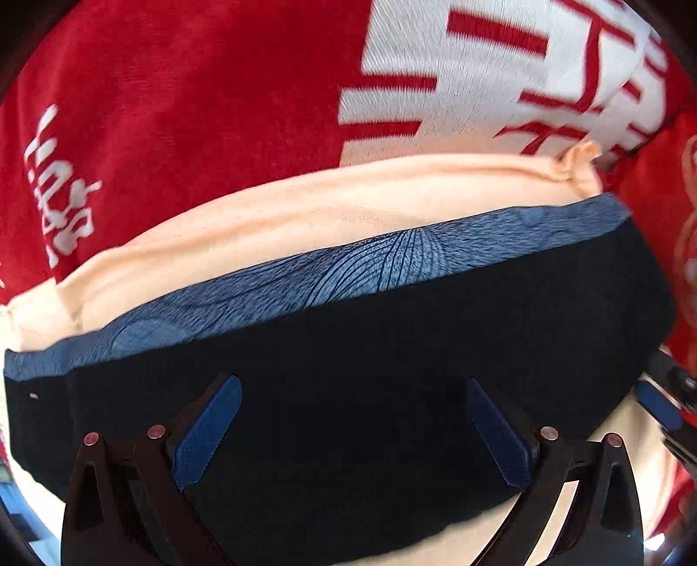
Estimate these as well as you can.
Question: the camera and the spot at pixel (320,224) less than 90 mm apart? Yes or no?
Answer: No.

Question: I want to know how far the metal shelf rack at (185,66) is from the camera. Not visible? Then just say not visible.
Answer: not visible

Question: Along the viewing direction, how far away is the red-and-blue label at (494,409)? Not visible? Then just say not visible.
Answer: not visible

